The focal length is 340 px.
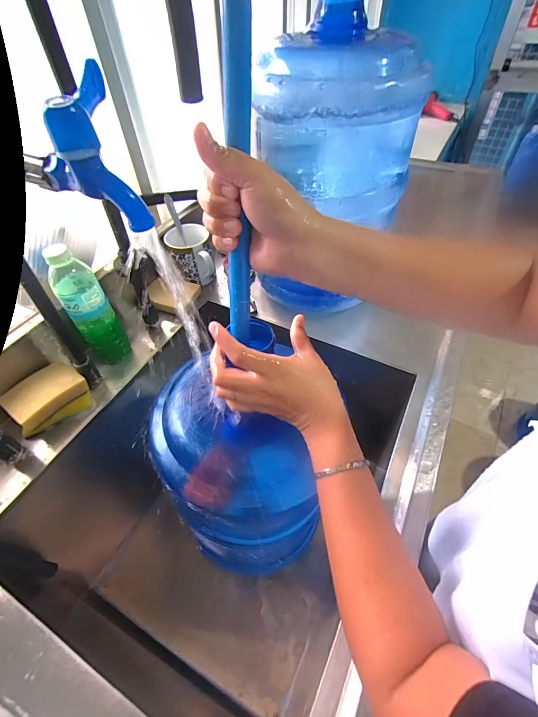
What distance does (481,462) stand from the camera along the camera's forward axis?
134.9 cm

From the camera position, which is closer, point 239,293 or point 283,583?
point 239,293

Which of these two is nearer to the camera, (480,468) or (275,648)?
(275,648)

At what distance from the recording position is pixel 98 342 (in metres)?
0.561

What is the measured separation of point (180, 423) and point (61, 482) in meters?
0.726

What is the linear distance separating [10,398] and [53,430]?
76 mm

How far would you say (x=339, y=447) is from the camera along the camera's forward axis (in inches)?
12.46

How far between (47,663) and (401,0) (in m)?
2.292

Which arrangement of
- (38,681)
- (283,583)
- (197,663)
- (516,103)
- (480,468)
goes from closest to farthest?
(38,681) < (197,663) < (283,583) < (480,468) < (516,103)

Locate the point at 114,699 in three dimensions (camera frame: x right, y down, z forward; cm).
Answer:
(-15.0, 33.1, 33.0)

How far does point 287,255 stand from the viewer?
0.272m

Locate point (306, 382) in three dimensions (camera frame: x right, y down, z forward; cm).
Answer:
(3.7, 2.3, 33.1)

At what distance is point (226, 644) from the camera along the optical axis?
2.013 feet

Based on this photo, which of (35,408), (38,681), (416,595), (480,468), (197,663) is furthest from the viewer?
(480,468)

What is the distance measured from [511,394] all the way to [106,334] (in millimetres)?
1725

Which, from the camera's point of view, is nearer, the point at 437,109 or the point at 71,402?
the point at 71,402

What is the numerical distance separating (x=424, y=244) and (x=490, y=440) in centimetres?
142.1

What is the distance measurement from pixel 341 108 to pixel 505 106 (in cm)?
247.9

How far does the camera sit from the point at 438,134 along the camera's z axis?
1513 millimetres

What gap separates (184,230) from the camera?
713 millimetres

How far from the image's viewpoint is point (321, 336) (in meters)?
0.620

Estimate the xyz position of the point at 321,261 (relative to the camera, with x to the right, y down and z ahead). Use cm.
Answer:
(4.2, -7.9, 27.7)

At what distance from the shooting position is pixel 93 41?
549 mm
